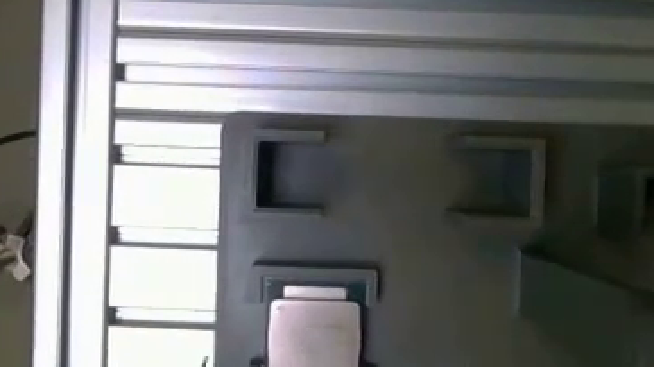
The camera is 34.3 centimeters above the table.
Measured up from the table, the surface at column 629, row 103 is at 0.0 centimeters.
